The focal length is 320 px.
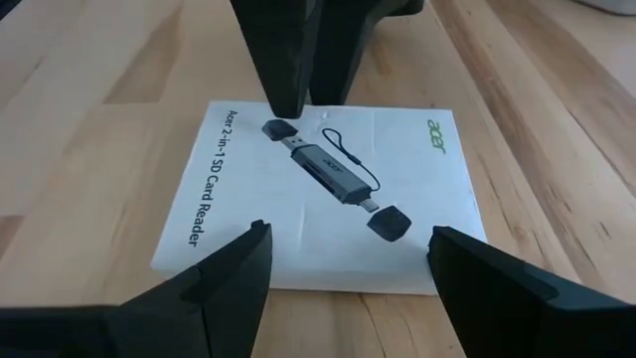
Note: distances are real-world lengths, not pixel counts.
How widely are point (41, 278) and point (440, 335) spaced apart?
0.14m

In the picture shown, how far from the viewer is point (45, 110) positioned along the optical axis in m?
0.17

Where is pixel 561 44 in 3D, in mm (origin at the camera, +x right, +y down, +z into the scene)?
(163, -93, 216)

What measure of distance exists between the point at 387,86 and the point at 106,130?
153 millimetres

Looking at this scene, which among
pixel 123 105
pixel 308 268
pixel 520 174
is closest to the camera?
pixel 308 268

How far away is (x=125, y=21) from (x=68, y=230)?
6.60 inches

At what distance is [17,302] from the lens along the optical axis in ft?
0.37

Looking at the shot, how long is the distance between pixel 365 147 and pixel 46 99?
0.583ft

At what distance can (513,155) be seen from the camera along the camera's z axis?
157 millimetres

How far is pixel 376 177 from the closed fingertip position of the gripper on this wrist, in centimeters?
2.7

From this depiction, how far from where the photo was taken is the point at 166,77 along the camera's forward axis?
18.9cm

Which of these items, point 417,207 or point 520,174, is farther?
point 520,174

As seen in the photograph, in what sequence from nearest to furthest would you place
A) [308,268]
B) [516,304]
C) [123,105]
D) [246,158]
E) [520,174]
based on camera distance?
1. [516,304]
2. [308,268]
3. [246,158]
4. [520,174]
5. [123,105]

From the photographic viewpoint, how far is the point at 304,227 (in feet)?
0.36

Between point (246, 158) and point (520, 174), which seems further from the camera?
point (520, 174)

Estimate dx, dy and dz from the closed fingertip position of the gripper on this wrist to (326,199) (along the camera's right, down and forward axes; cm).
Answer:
(-0.9, -1.2, 0.7)

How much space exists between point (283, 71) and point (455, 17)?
179mm

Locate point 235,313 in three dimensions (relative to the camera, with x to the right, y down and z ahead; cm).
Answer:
(-2.0, 3.0, 7.2)

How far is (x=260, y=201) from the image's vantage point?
0.12m

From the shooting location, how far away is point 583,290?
2.42 inches

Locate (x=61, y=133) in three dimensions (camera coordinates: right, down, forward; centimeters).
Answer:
(-13.2, -2.4, 16.0)

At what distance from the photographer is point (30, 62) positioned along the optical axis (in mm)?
195

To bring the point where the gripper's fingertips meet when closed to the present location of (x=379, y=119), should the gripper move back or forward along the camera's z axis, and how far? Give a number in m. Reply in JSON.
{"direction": "forward", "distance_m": 0.037}

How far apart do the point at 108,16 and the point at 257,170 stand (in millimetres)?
202

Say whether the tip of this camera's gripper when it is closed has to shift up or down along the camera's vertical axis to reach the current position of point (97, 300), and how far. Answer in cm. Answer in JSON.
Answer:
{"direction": "down", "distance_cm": 2.4}

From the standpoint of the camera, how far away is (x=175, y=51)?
0.672 ft
